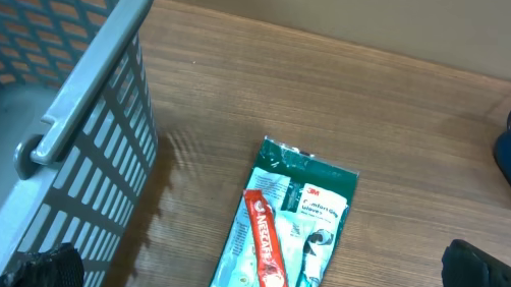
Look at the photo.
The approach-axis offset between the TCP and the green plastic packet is 12 in.
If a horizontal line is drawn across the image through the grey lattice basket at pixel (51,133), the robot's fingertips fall below it.
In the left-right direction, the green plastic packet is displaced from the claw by 2 in to the right.
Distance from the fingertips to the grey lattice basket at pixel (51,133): 5 in.
